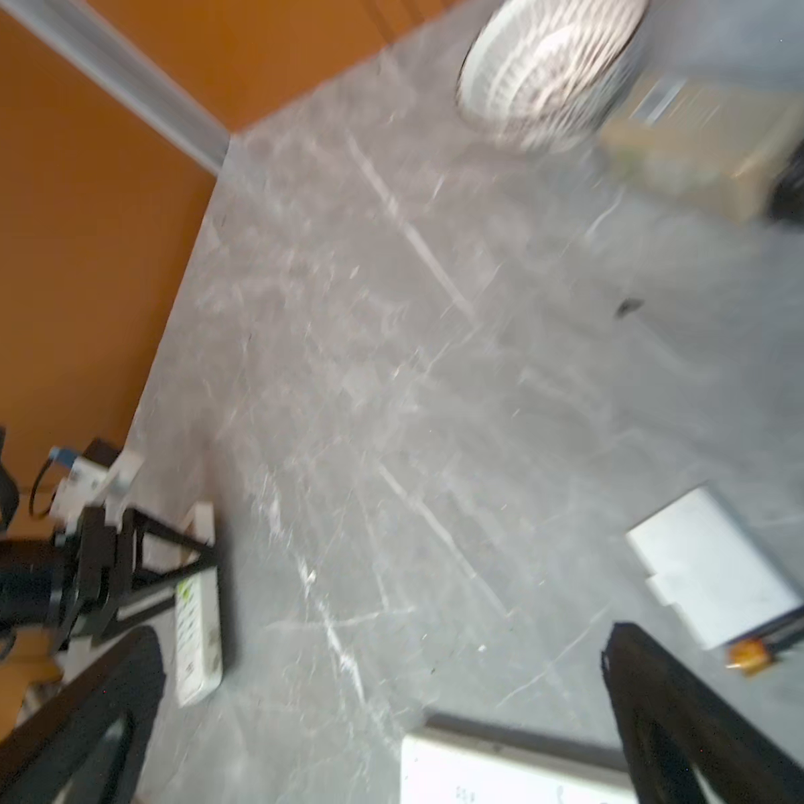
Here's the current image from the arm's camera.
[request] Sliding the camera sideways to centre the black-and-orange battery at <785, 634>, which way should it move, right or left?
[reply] right
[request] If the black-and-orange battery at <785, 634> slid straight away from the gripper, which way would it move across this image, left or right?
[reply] right
